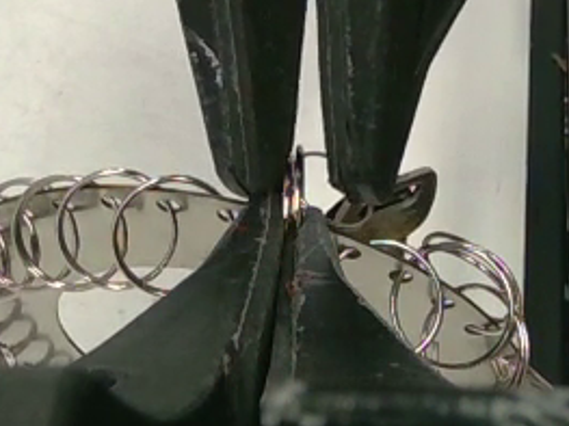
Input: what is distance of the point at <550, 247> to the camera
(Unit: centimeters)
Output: approximately 46.4 centimeters
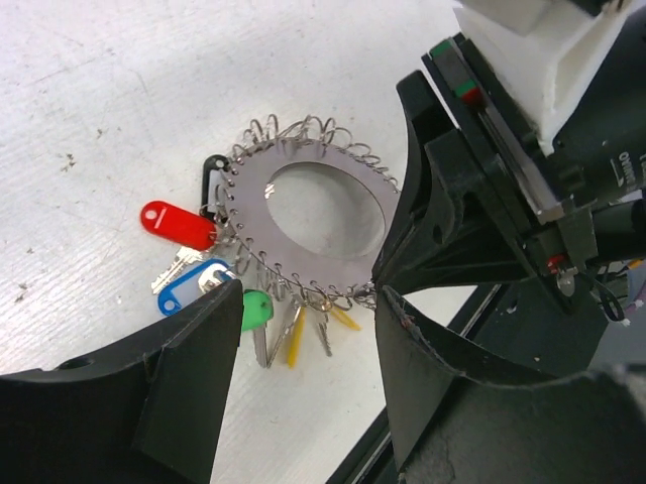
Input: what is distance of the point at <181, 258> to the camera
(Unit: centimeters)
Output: approximately 25.3 centimeters
